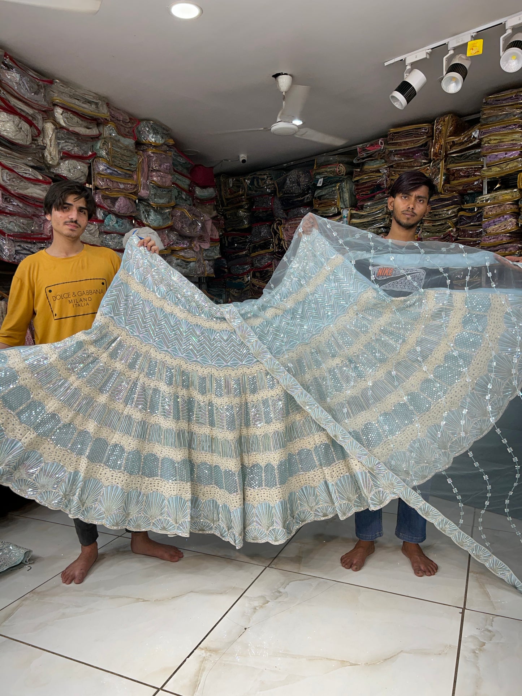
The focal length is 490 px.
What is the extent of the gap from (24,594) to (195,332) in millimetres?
1070

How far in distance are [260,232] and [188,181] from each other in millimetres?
987

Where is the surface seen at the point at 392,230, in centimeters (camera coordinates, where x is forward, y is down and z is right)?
(228, -55, 62)

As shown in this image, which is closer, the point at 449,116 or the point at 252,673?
the point at 252,673

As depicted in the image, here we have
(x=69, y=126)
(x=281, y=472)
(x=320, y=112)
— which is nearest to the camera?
(x=281, y=472)

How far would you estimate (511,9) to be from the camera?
249 cm

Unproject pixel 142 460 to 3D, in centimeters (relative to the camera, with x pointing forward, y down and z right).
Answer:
(163, 38, -40)

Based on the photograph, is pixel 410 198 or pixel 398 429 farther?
pixel 410 198

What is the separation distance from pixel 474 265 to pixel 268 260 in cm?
344

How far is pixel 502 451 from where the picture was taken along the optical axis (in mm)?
1617

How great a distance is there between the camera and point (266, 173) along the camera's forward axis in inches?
193

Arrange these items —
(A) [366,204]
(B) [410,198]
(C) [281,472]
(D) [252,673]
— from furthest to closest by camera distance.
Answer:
(A) [366,204] → (B) [410,198] → (C) [281,472] → (D) [252,673]

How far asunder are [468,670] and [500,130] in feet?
11.1

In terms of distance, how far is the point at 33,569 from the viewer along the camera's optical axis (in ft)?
6.04

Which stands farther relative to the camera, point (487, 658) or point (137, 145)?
point (137, 145)

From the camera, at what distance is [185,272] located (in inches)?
170

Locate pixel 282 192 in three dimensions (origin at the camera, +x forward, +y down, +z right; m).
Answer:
(4.86, -1.55, 0.21)

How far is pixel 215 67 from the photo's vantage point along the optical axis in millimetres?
2994

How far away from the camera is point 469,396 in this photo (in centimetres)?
161

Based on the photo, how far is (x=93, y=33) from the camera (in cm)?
263

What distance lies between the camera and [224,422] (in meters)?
1.67

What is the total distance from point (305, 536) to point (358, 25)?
260 centimetres

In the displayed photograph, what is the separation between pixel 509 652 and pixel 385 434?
2.18 ft
